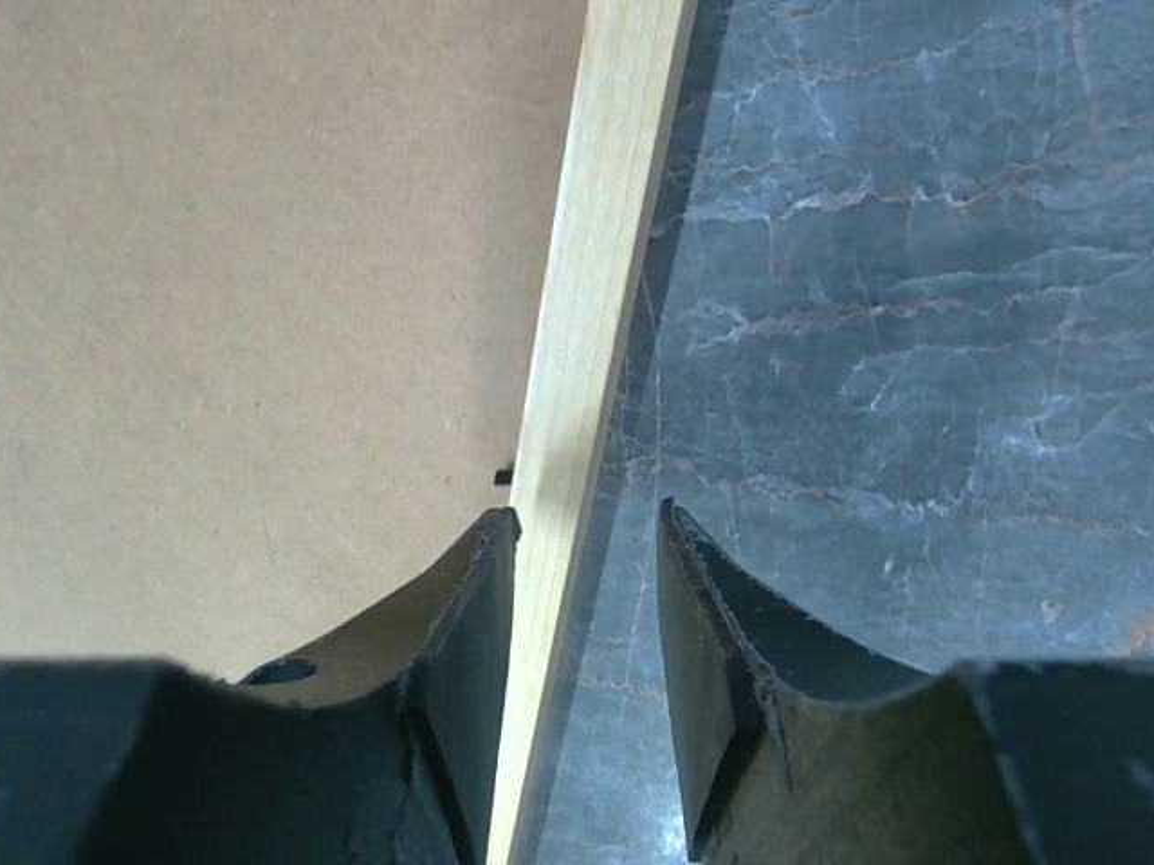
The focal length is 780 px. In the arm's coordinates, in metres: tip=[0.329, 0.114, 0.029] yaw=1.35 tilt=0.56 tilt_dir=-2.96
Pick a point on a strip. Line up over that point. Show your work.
Strip: pixel (567, 352)
Going straight down, the gripper lands at: (612, 471)
Offset right in the picture ≈ -0.008 m
Offset up in the picture ≈ 0.028 m
Picture right, in the arm's axes = (cos(yaw), sin(yaw)) = (cos(1.35), sin(1.35)) = (0.219, 0.976)
Picture up, in the arm's axes = (-sin(yaw), cos(yaw)) = (-0.976, 0.219)
Move = offset right * picture right + offset up * picture up = -0.008 * (0.219, 0.976) + 0.028 * (-0.976, 0.219) = (-0.029, -0.002) m
New position = tip + move = (0.329, 0.114) + (-0.029, -0.002) = (0.300, 0.112) m
Distance to move = sqrt((-0.029)^2 + (-0.002)^2) = 0.029 m
Lined up already (within 0.02 m)? 0.029 >= 0.02, so no
